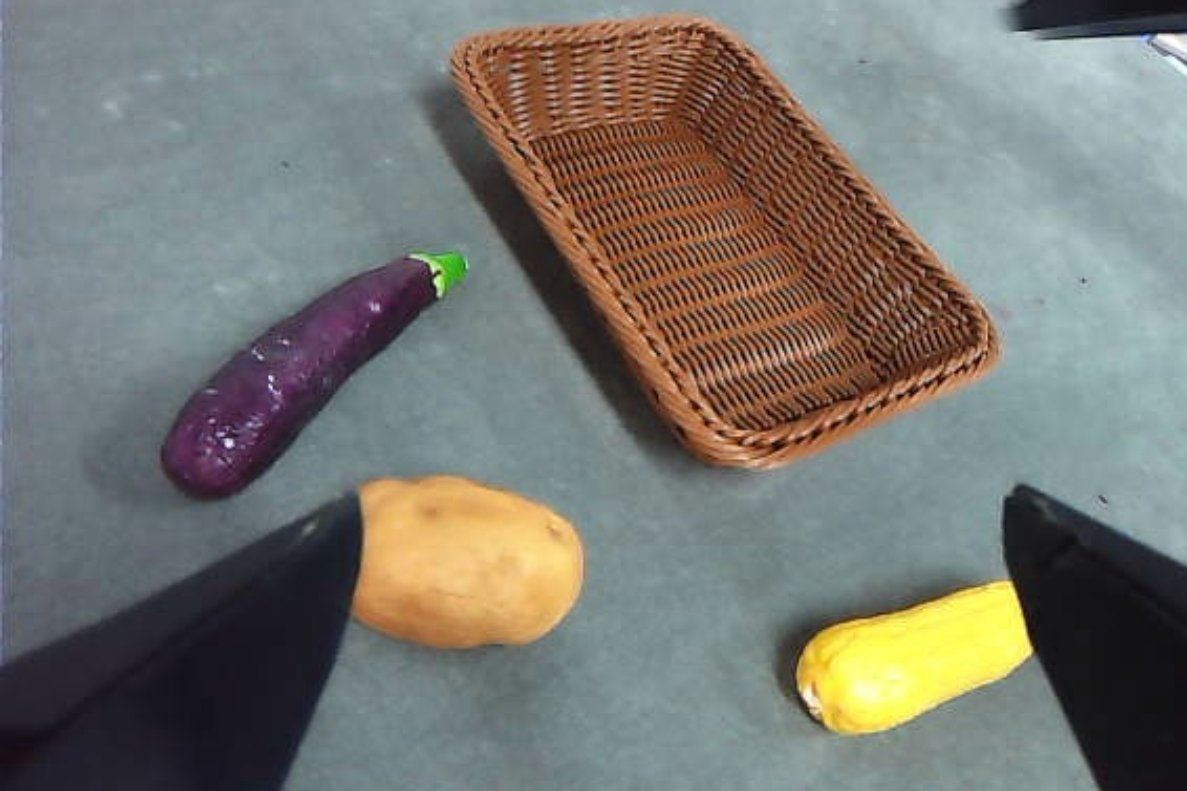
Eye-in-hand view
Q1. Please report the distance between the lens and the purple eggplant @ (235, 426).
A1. The purple eggplant @ (235, 426) sits about 0.36 m away.

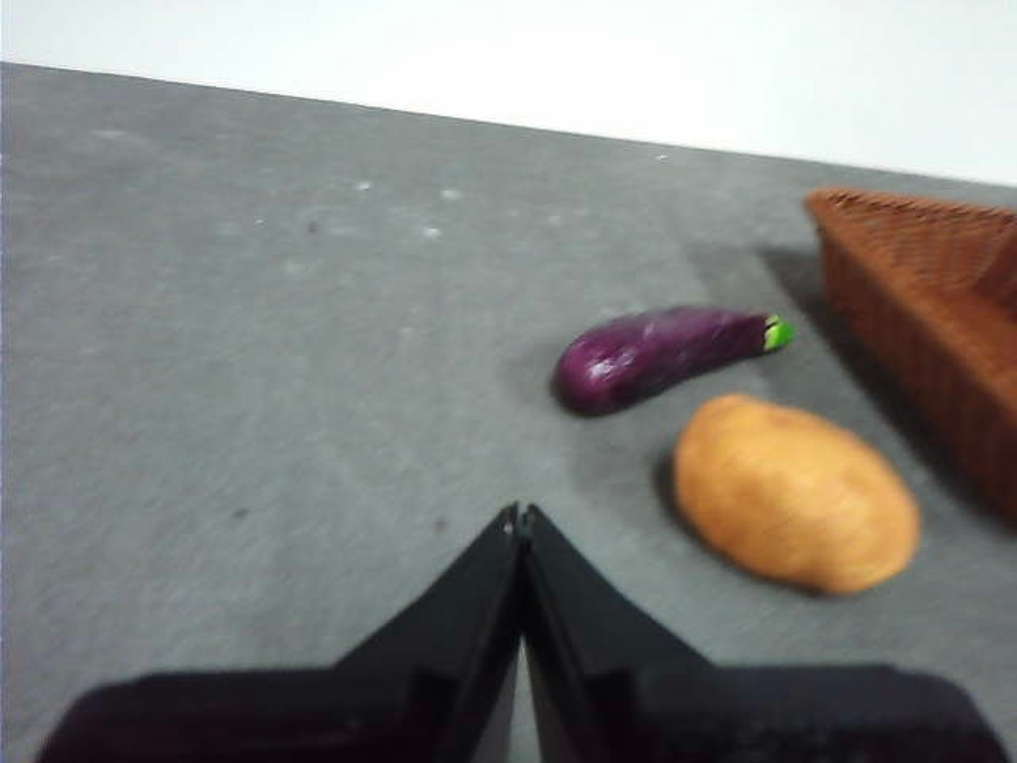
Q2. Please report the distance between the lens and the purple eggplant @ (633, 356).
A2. The purple eggplant @ (633, 356) sits about 0.34 m away.

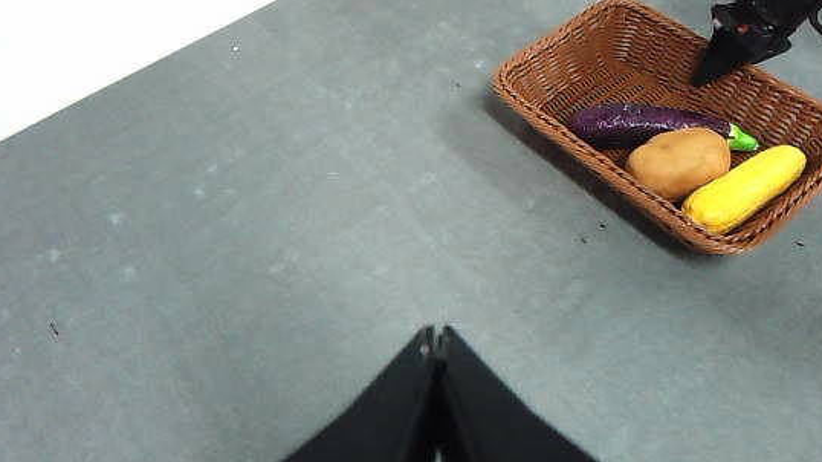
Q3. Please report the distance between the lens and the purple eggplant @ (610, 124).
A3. The purple eggplant @ (610, 124) sits about 0.65 m away.

